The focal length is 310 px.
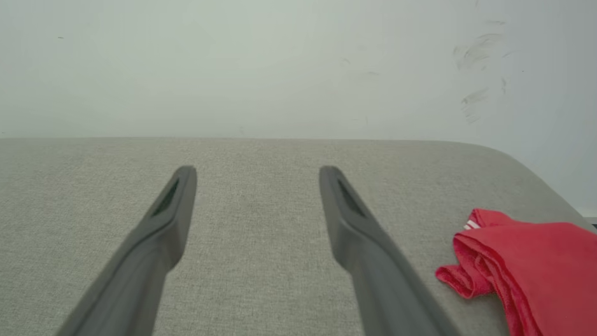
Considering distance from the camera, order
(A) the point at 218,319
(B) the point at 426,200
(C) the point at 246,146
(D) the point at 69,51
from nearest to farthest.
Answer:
(A) the point at 218,319 → (B) the point at 426,200 → (C) the point at 246,146 → (D) the point at 69,51

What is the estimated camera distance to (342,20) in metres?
0.591

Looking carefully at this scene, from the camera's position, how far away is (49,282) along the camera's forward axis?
263 millimetres

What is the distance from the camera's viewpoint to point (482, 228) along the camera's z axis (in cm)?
32.8

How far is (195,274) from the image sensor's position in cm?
28.1

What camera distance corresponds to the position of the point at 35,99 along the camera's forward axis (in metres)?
0.666

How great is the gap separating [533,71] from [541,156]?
207 millimetres

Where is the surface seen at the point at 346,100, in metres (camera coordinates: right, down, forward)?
(0.100, -0.143, 0.673)

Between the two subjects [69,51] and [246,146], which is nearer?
[246,146]

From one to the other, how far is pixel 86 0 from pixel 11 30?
0.212 metres

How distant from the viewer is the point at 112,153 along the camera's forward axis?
1.543 feet

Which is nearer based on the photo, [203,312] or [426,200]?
[203,312]

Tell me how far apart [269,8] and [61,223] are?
0.496 metres

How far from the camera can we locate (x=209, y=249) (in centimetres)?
30.6

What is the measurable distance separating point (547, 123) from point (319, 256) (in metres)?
0.657

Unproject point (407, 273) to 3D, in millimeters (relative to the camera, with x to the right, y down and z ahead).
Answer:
(24, 23, 73)

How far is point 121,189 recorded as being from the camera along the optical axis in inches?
14.97
